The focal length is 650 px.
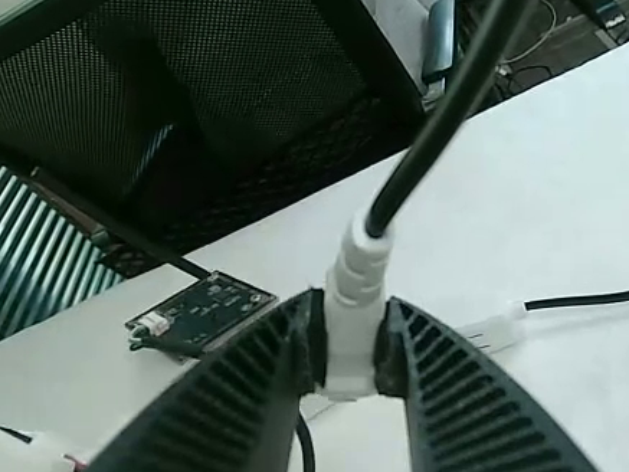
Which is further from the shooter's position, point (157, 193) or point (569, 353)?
point (157, 193)

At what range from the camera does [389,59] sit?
60.3 cm

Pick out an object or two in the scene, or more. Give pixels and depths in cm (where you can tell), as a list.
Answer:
- thin black wire (599, 300)
- mesh chair (239, 78)
- white plug (357, 272): 12.1 cm

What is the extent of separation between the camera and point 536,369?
0.949 ft

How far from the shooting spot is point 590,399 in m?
0.267

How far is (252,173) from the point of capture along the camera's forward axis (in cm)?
71.8

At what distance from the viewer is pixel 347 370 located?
0.432 feet

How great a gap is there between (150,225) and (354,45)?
0.351 meters

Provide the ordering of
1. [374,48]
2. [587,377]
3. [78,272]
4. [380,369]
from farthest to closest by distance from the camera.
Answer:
[78,272] > [374,48] > [587,377] > [380,369]

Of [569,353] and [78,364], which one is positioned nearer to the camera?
[569,353]

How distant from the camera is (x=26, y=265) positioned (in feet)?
3.927

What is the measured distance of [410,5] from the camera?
0.758 metres

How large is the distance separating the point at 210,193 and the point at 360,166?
0.187 meters

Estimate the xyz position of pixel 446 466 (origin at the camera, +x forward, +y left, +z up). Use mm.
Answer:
(87, -18, -31)

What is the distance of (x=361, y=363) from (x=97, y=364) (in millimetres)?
396

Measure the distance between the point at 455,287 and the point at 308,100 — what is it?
347mm

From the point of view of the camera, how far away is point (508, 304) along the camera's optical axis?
0.320 m

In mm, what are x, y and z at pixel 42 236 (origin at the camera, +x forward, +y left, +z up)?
(1242, 496, 0)
